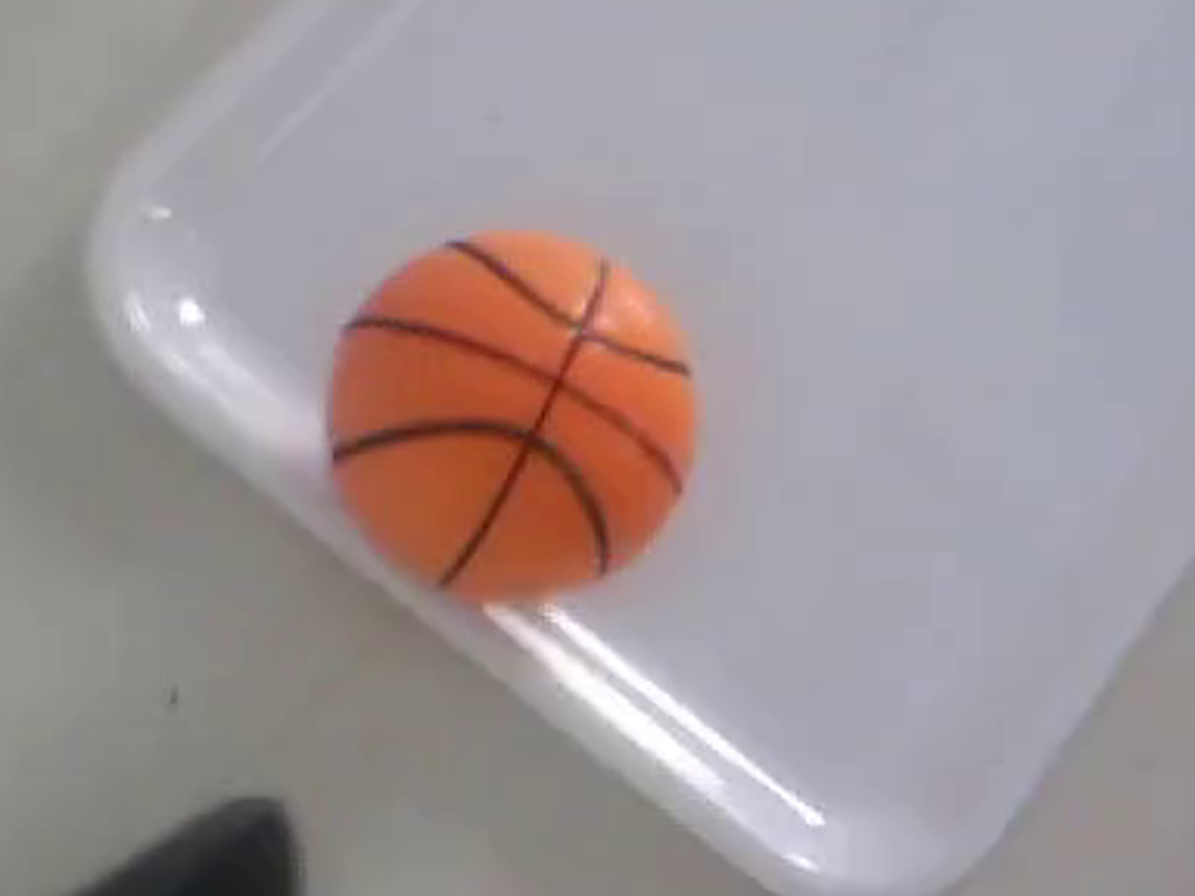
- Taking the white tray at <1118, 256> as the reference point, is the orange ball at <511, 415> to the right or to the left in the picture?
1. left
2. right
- 1
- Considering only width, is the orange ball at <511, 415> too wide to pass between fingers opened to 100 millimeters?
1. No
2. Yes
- 1
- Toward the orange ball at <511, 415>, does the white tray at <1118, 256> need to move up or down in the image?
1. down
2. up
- 1
